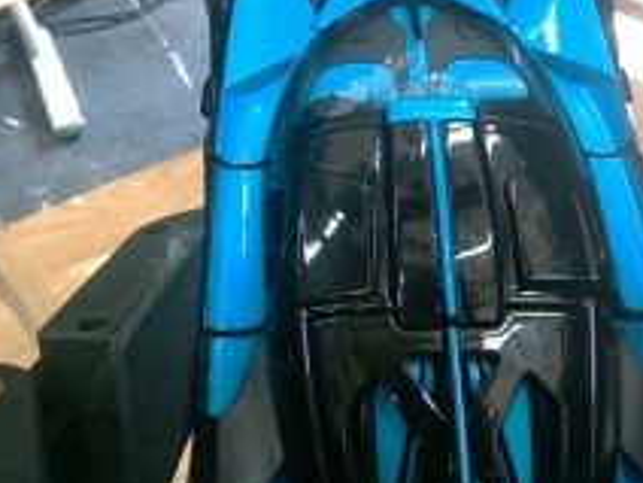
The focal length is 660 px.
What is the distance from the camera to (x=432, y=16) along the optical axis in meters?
0.10

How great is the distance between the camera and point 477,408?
0.247ft

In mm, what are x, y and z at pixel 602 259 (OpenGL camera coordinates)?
(36, -2, -81)

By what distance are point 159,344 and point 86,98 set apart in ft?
5.57

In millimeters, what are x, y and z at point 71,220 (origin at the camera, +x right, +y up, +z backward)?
(-165, 14, -450)

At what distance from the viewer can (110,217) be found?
1.464 feet

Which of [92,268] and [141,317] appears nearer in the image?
[141,317]

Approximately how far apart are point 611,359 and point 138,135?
61.04 inches

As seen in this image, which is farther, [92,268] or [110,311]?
[92,268]

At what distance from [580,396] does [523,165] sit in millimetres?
30

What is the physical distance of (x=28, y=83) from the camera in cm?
170.3

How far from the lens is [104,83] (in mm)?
1678

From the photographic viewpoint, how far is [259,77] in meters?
0.10

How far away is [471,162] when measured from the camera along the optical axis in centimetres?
8.4

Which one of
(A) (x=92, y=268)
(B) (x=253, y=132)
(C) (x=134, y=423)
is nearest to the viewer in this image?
(C) (x=134, y=423)

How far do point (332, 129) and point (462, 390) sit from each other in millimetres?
38

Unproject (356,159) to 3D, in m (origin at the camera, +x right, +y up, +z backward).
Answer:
(0.005, 0.011, -0.086)

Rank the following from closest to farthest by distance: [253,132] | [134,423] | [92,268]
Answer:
[134,423] < [253,132] < [92,268]

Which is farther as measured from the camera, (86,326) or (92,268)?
(92,268)

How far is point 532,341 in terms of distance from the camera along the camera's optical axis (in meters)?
0.08

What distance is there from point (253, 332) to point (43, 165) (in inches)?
60.41

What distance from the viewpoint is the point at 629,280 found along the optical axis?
0.269 ft
